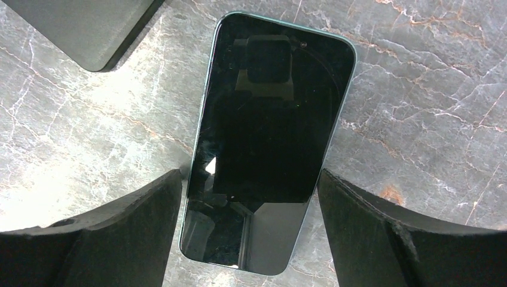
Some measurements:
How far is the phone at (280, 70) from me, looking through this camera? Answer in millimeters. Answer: 133 mm
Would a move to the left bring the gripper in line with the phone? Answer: no
